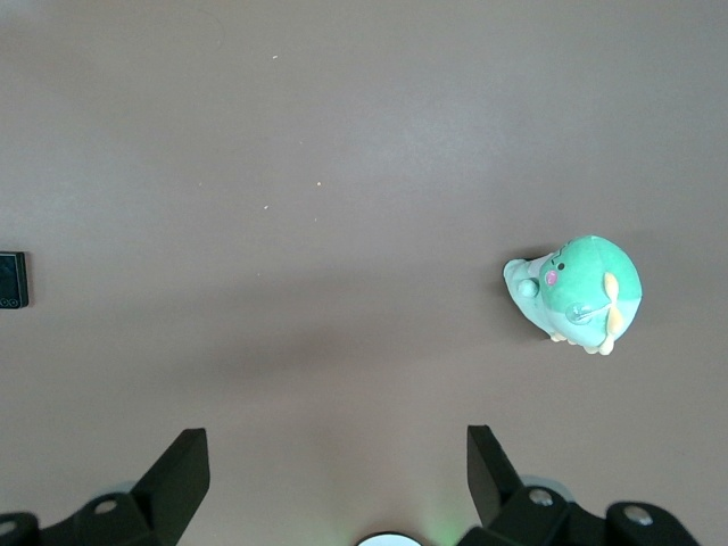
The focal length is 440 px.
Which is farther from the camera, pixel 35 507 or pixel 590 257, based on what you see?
pixel 35 507

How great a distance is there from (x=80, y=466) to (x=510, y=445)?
2.236 ft

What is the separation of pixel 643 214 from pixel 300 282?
0.50 meters

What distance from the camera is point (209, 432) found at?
683mm

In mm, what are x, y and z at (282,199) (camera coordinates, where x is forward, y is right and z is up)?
(623, -119, 106)

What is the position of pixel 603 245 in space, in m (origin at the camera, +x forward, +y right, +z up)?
(0.470, 0.254, 0.032)

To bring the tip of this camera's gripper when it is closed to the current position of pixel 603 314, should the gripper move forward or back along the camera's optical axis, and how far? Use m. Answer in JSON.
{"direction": "forward", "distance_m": 0.297}

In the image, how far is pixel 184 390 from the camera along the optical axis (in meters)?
0.67

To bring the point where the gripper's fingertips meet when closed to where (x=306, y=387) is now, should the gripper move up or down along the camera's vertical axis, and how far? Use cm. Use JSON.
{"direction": "down", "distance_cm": 11.1}

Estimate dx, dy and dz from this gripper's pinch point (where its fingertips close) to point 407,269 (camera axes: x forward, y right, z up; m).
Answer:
(0.472, 0.070, 0.068)

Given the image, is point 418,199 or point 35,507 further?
point 35,507

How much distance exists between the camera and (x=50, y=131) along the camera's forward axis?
0.61 metres

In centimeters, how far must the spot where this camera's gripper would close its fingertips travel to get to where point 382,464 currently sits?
57.6

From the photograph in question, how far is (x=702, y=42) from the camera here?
57.7cm

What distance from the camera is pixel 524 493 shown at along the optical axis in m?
0.10

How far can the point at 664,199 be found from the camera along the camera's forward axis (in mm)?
612

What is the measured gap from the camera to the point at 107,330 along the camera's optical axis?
65.9 cm

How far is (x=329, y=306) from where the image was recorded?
2.121ft

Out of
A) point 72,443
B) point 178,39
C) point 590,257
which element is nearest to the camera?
point 590,257

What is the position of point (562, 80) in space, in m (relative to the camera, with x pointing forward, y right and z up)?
(0.589, 0.264, 0.263)

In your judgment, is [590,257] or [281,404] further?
[281,404]

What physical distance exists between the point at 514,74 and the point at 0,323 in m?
0.83

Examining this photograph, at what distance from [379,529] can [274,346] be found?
0.35 metres

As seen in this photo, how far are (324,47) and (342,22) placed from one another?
40 millimetres

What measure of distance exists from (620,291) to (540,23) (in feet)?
1.23

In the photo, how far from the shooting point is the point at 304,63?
59.2 cm

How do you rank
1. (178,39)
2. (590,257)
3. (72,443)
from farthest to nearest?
(72,443), (178,39), (590,257)
